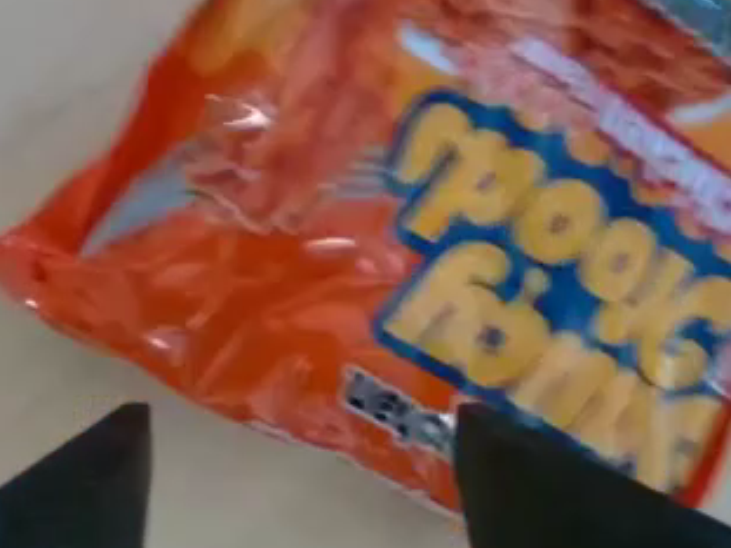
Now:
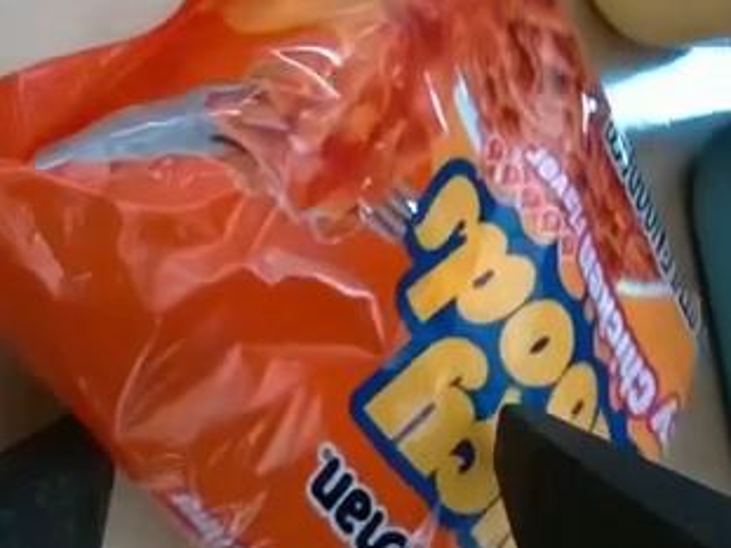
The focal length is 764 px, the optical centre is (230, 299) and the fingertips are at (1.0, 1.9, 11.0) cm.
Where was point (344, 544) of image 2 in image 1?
[382, 429]
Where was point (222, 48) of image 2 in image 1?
[189, 98]
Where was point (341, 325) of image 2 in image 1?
[339, 279]
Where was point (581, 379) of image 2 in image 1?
[624, 233]
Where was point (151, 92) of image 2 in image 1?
[150, 156]
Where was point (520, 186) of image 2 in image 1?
[508, 81]
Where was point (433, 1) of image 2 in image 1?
out of view
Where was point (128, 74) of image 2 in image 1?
[132, 145]
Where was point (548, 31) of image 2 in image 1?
out of view
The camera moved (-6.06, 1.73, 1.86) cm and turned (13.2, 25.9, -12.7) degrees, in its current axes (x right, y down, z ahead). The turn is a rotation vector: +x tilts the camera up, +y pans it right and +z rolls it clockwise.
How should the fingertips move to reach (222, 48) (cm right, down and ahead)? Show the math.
Same point in image 1: (189, 98)
Lens distortion: small
Corrected for the turn = (189, 98) rotated by (-13.2, -25.9, 12.7) degrees = (-150, 221)
Disparity in x = -150 - 222 = -372 px
Pixels from centre = -150 - 230 = -380 px
Depth = (focal length * move right - pixels from centre * move ahead) / disparity = (764 * (-6.06) - (-380) * 1.86) / (-372) = (-4629.84 - (-706.8)) / (-372) = -3923.04 / (-372) = 10.5 cm
Right of the camera = (x - centre x) * depth / focal length = (222 - 230) * 10.5 / 764 = -0.1 cm
Down from the camera = (y - centre y) * depth / focal length = (48 - 299) * 10.5 / 764 = -3.4 cm
From the fingertips = (right, down, depth) - fingertips = (-0.1, -3.4, 10.5) - (1.0, 1.9, 11.0) = (-1.1, -5.3, -0.5) cm
Between the fingers? no
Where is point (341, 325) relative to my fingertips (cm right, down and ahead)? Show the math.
Same point in image 1: (339, 279)
Lens distortion: small
Corrected for the turn = (339, 279) rotated by (-13.2, -25.9, 12.7) degrees = (-34, 447)
Disparity in x = -34 - 341 = -375 px
Pixels from centre = -34 - 230 = -264 px
Depth = (focal length * move right - pixels from centre * move ahead) / disparity = (764 * (-6.06) - (-264) * 1.86) / (-375) = (-4629.84 - (-491.04)) / (-375) = -4138.8 / (-375) = 11.0 cm
Right of the camera = (x - centre x) * depth / focal length = (341 - 230) * 11.0 / 764 = 1.6 cm
Down from the camera = (y - centre y) * depth / focal length = (325 - 299) * 11.0 / 764 = 0.4 cm
From the fingertips = (right, down, depth) - fingertips = (1.6, 0.4, 11.0) - (1.0, 1.9, 11.0) = (0.6, -1.5, 0.0) cm
Between the fingers? maybe
